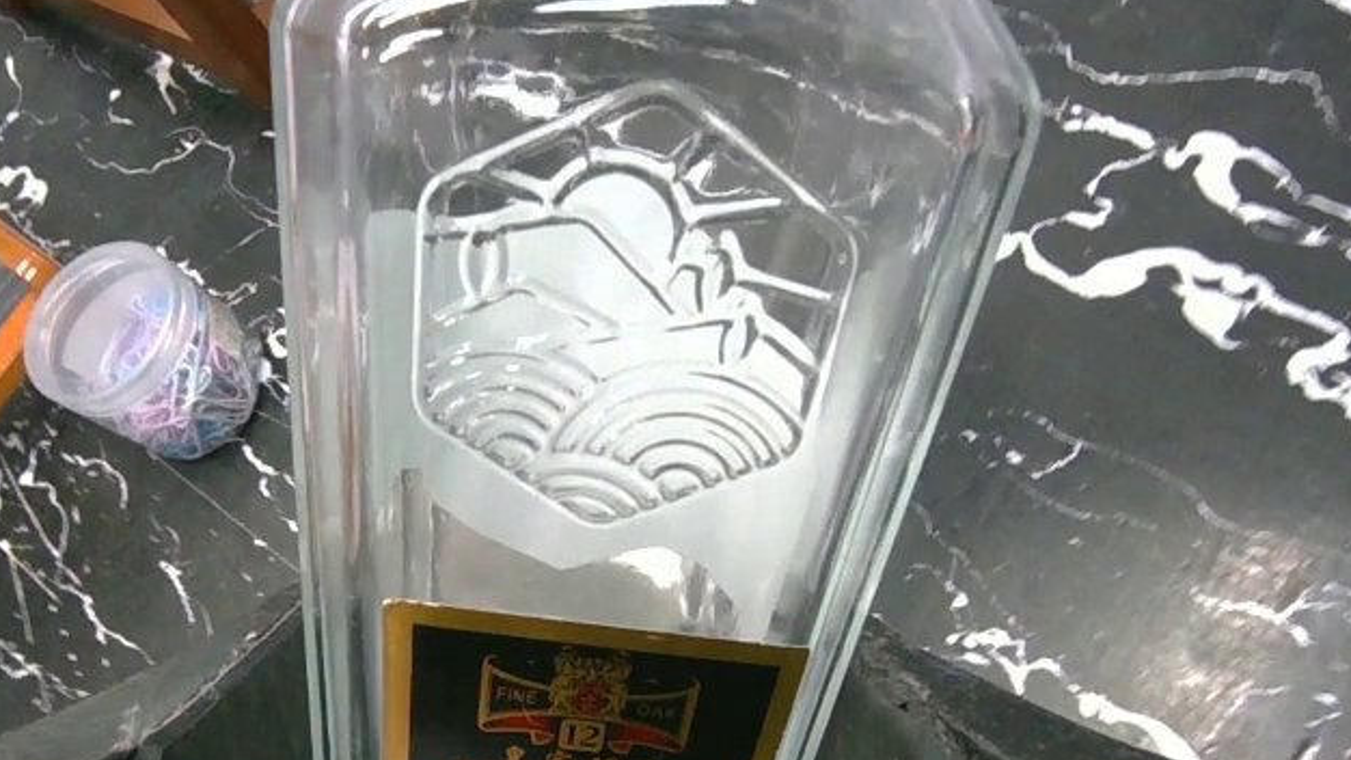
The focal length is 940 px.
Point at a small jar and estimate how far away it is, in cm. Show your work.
Location: (141, 355)
Endpoints: (108, 425), (187, 274)
Apparent size = √((187 − 108)² + (425 − 274)²) = 170 px
True size ≈ 5.6 cm
Distance = focal length × true size ÷ apparent size = 940 × 5.6 ÷ 170 = 31.0 cm
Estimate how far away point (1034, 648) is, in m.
0.248
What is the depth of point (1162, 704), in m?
0.236
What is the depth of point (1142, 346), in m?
0.264
